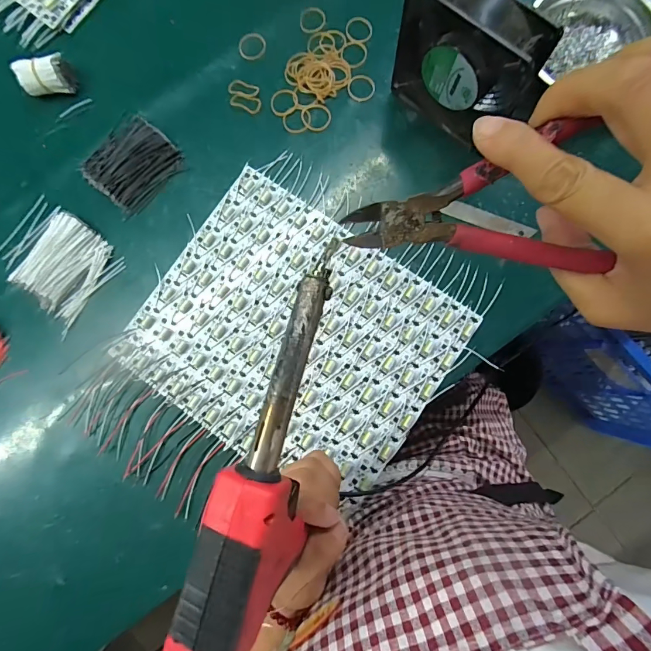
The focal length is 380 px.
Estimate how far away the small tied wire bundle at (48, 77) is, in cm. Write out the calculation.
Edge pixels: (13, 74), (74, 74)
Actual size ≈ 6.6 cm
Size in the image = 74 - 13 = 61 px
Depth = focal length · actual size / size in the image = 380 · 6.6 / 61 = 41.1 cm
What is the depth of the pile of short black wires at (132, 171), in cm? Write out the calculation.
Edge pixels: (102, 194), (164, 133)
Actual size ≈ 9.3 cm
Size in the image = √((164 - 102)² + (194 - 133)²) = 87 px
Depth = focal length · actual size / size in the image = 380 · 9.3 / 87 = 40.6 cm
